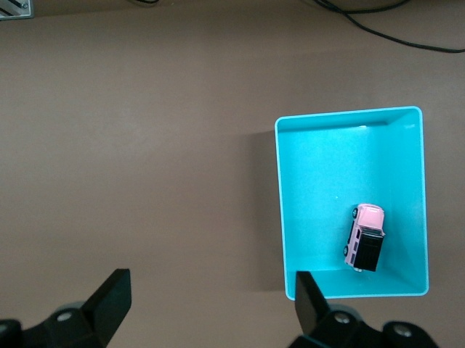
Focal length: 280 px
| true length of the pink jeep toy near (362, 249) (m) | 0.130 |
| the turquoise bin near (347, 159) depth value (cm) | 56.6 |
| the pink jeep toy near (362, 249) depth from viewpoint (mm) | 527 |
